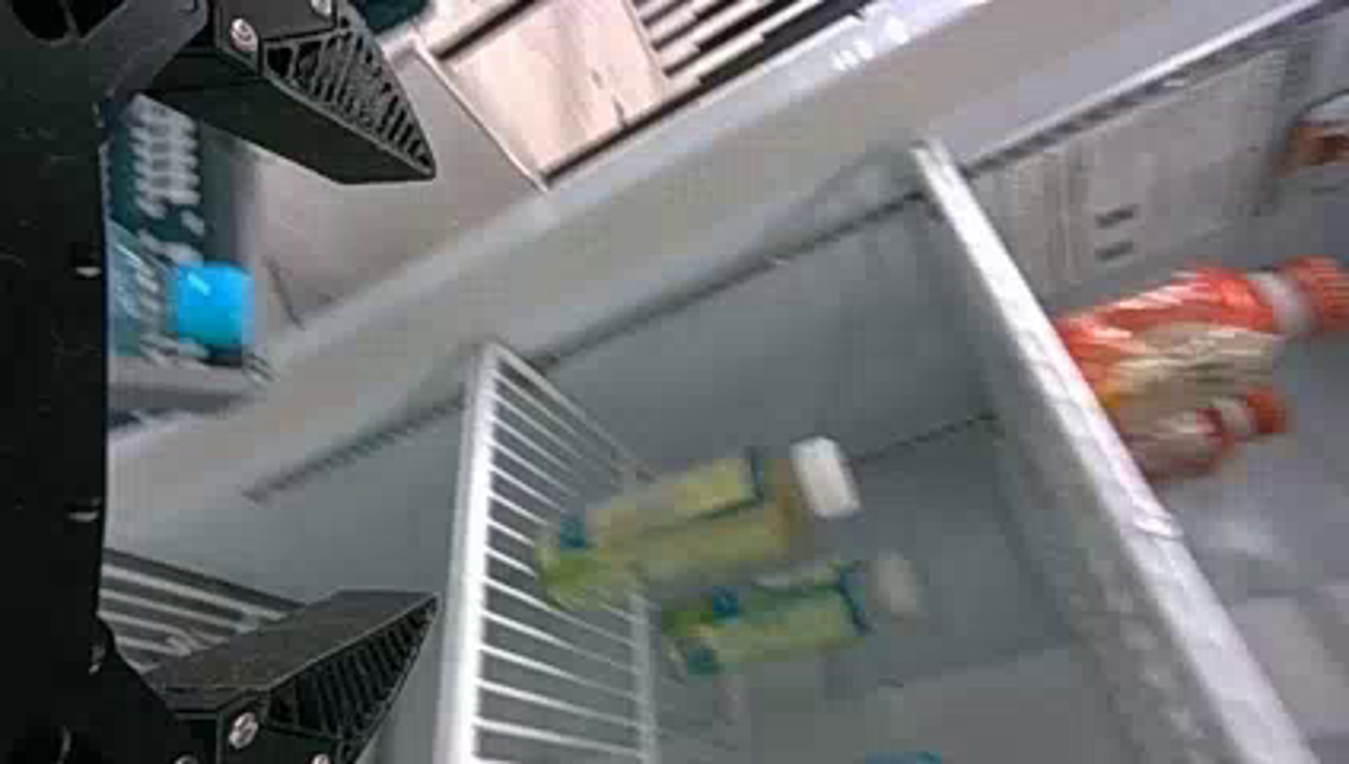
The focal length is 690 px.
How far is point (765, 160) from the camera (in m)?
0.37
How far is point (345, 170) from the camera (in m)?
0.16
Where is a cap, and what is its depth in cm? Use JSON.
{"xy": [822, 469], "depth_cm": 34.8}
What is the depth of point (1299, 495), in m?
0.50
